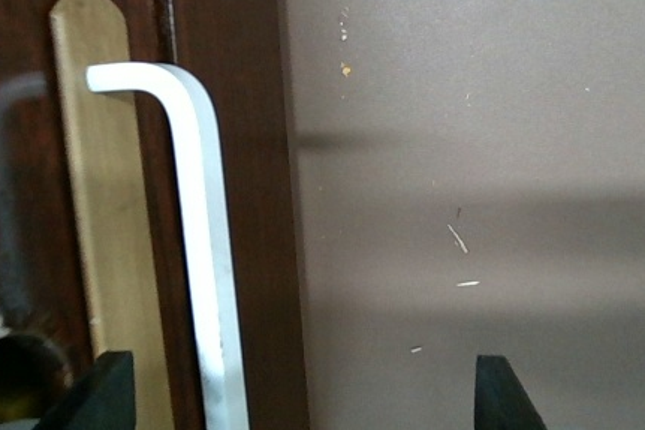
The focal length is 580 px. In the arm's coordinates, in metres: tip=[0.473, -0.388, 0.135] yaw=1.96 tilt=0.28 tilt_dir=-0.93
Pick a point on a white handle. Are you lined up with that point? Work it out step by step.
White handle: at (186, 104)
Going straight down, the gripper lands at: (397, 225)
Gap right in the picture ~ -0.027 m
Gap up in the picture ~ 0.076 m
Picture right, in the arm's axes = (cos(yaw), sin(yaw)) = (cos(1.96), sin(1.96)) = (-0.379, 0.925)
Picture up, in the arm's axes = (-sin(yaw), cos(yaw)) = (-0.925, -0.379)
Move = gap right * picture right + gap up * picture up = -0.027 * (-0.379, 0.925) + 0.076 * (-0.925, -0.379) = (-0.060, -0.054) m
Target = tip + move = (0.473, -0.388) + (-0.060, -0.054) = (0.413, -0.442) m
Length of the move = sqrt((-0.060)**2 + (-0.054)**2) = 0.081 m
Lined up (within 0.02 m)? 0.081 >= 0.02, so no
